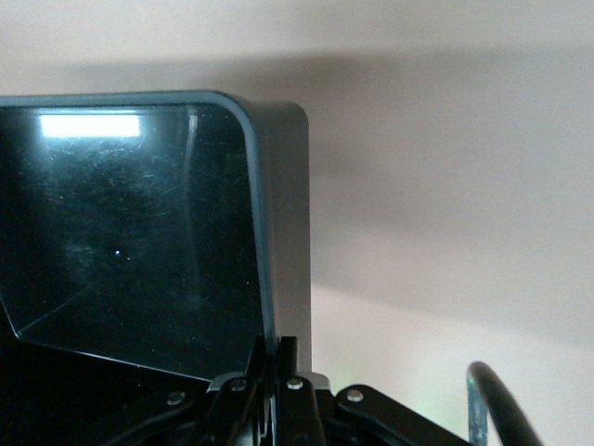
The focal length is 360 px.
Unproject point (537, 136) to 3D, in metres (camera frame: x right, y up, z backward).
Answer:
(0.187, 0.069, -0.279)

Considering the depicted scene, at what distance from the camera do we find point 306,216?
186mm

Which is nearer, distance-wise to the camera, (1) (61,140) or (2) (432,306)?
(1) (61,140)

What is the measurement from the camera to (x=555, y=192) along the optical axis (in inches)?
11.65

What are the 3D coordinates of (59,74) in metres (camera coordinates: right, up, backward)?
(-0.303, 0.189, -0.449)

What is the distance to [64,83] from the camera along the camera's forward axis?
0.453 m

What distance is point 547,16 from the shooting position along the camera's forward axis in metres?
0.238

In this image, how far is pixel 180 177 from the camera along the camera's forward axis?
22.9 cm

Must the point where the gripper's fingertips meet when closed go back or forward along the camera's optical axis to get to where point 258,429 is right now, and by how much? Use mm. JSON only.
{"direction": "back", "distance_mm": 41}

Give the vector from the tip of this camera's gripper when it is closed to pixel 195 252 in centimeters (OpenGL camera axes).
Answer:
(-6.2, 4.0, -8.6)

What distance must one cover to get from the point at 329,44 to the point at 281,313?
24.8 centimetres

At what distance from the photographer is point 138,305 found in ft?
0.901

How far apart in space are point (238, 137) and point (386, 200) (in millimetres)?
197

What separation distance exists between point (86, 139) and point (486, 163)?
0.307m

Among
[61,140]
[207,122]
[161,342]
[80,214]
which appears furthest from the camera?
[161,342]

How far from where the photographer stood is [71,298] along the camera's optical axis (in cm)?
28.2

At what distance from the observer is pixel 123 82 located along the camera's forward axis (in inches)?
16.40

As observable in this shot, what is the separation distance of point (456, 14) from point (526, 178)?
14.4 centimetres

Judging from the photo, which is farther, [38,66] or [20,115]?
[38,66]

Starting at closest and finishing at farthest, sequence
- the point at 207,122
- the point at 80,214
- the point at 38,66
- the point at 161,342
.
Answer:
the point at 207,122 < the point at 80,214 < the point at 161,342 < the point at 38,66

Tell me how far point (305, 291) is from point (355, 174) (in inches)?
7.81

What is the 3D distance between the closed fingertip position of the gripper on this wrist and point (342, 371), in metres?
0.424

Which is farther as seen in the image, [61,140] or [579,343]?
[579,343]

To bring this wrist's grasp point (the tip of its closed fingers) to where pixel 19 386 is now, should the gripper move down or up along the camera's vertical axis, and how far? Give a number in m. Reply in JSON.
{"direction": "down", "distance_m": 0.060}

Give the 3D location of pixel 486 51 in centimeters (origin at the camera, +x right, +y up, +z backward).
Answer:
(13.8, 12.8, -26.3)

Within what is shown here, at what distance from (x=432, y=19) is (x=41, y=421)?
39.6 cm

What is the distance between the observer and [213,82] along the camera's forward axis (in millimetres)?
368
